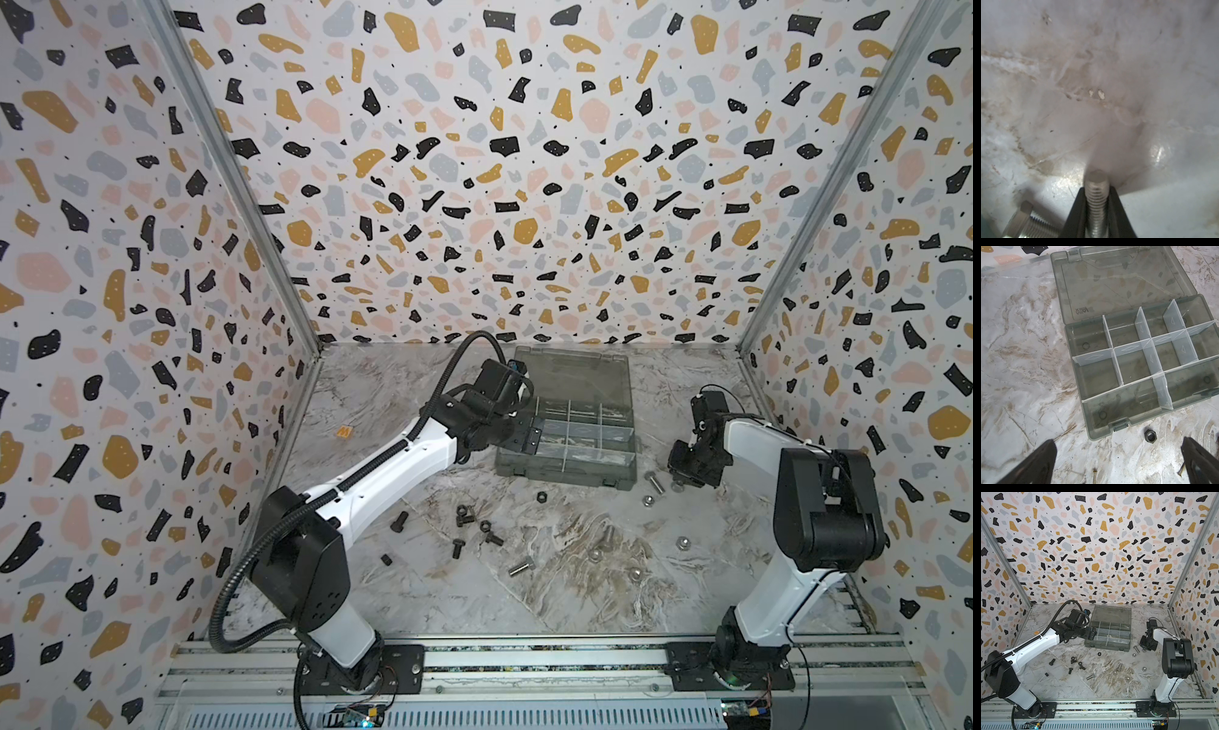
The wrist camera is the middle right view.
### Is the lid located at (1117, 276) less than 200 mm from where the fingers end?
no

